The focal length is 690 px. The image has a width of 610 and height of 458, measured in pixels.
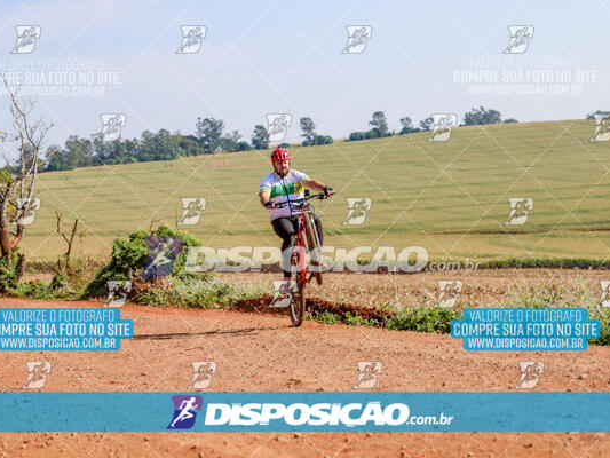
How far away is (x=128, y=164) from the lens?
51478 millimetres

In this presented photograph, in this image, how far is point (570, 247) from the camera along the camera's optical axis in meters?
31.9

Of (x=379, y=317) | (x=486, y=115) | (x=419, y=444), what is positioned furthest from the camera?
(x=486, y=115)

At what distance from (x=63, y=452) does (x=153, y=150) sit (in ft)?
151

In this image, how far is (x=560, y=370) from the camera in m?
8.07

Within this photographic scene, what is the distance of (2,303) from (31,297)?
4.71ft

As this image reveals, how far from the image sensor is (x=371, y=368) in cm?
792

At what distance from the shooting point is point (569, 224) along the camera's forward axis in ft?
118

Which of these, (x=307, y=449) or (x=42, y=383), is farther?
(x=42, y=383)

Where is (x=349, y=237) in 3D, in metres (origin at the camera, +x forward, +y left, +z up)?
(35.24, -2.26, -0.44)

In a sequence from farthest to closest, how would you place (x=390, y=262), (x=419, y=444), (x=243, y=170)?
1. (x=243, y=170)
2. (x=390, y=262)
3. (x=419, y=444)

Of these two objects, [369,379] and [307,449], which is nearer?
[307,449]

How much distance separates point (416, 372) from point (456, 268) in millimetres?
19242

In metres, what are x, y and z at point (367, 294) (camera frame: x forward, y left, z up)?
(15.42, -1.40, -1.46)

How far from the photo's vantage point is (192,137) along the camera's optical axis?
50260 millimetres

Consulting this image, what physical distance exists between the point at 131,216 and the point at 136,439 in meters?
35.1

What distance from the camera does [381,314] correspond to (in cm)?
1218

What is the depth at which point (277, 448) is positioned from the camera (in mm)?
5809

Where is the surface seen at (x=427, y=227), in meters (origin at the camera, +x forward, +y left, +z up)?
(37.51, -6.59, 0.09)

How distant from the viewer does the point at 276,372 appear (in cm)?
793

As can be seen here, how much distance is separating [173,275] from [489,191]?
30245mm

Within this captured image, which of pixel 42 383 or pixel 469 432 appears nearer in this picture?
pixel 469 432

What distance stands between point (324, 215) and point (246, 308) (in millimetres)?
25598
